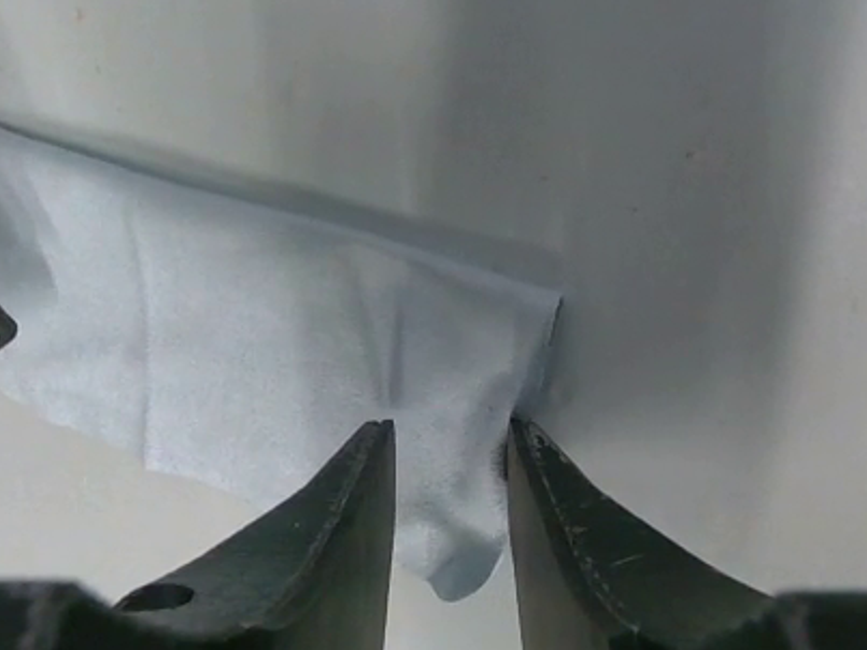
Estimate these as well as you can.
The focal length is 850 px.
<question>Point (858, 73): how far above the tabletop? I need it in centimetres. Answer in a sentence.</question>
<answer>Point (858, 73) is 0.0 cm above the tabletop.</answer>
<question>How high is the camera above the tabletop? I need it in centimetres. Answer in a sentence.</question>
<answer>The camera is 12.6 cm above the tabletop.</answer>
